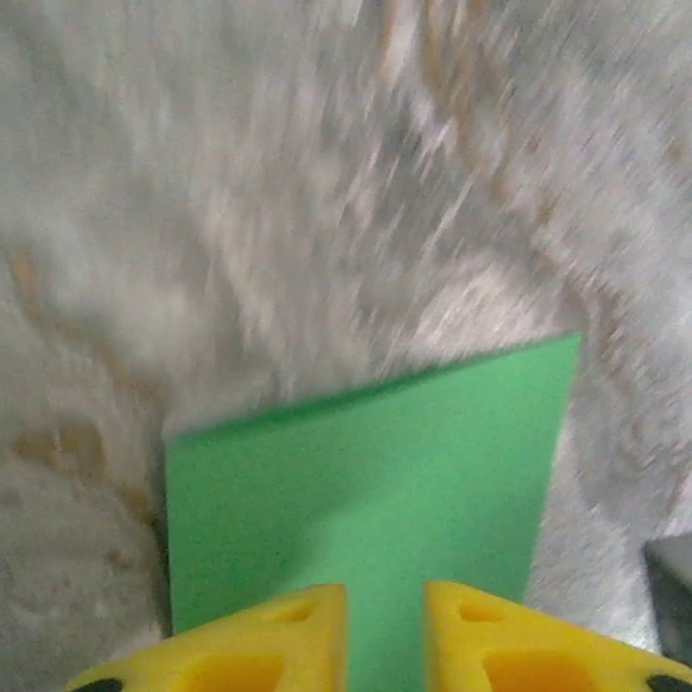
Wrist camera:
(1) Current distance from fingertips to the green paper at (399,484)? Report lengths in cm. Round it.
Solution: 3 cm
